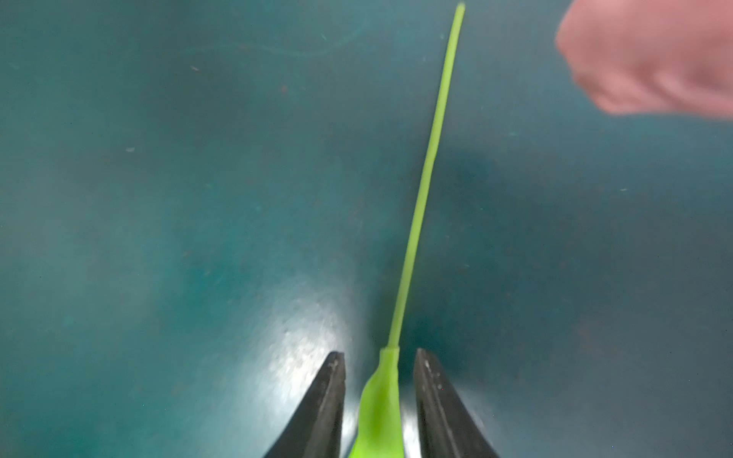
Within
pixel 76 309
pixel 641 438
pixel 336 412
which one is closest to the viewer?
pixel 336 412

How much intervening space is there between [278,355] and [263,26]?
0.560 ft

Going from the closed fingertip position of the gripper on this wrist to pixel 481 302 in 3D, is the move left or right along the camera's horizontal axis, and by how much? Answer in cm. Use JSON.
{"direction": "right", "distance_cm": 5.3}

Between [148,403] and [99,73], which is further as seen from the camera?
[99,73]

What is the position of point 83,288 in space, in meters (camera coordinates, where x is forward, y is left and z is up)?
(0.137, 0.154, -0.032)

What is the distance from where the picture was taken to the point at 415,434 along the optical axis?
6.3 cm

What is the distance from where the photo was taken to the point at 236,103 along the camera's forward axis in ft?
0.474

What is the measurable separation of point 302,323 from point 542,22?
7.79 inches

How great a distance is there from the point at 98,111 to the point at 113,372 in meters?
0.135

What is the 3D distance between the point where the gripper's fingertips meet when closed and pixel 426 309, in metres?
0.042

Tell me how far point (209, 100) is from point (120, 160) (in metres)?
0.059

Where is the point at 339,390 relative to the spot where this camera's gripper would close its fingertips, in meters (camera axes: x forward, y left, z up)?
(0.003, 0.013, -0.009)

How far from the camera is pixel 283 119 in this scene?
0.465ft

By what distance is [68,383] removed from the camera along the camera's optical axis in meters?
0.132

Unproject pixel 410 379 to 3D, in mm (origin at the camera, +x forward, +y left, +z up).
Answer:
(122, -18, -69)

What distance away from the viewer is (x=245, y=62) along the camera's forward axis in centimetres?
14.7

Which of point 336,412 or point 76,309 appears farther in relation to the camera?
point 76,309

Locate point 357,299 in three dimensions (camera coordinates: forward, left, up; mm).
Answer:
(129, 7, -36)

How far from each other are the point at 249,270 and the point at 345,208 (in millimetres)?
59

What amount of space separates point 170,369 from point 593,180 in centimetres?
23.1

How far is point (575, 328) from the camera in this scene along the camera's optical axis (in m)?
0.122

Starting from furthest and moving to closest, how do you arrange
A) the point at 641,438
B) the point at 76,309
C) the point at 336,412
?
the point at 76,309, the point at 641,438, the point at 336,412

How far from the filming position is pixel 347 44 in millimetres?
145

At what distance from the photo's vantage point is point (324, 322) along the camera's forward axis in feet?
0.423

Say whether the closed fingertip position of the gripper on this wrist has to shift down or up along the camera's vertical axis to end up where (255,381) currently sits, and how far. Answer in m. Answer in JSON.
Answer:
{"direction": "down", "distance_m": 0.023}

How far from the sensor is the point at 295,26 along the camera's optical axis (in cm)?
14.8

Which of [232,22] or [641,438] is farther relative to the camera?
[232,22]
